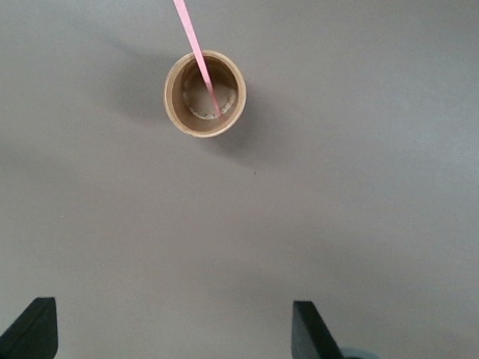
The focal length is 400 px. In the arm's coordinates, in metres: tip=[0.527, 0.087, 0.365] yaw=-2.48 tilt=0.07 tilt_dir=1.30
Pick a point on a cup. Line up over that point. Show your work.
Cup: at (189, 105)
Going straight down, the gripper lands at: (208, 165)
Gap right in the image ~ -0.023 m
Gap up in the image ~ 0.078 m
Image right, in the arm's axes = (cos(yaw), sin(yaw)) = (cos(-2.48), sin(-2.48)) = (-0.789, -0.614)
Image up, in the arm's axes = (-sin(yaw), cos(yaw)) = (0.614, -0.789)
Move = gap right * image right + gap up * image up = -0.023 * (-0.789, -0.614) + 0.078 * (0.614, -0.789) = (0.066, -0.047) m
Target = tip + move = (0.527, 0.087) + (0.066, -0.047) = (0.593, 0.040) m
Length of the move = sqrt(0.066**2 + (-0.047)**2) = 0.081 m
Lined up already (within 0.02 m)? 0.081 >= 0.02, so no
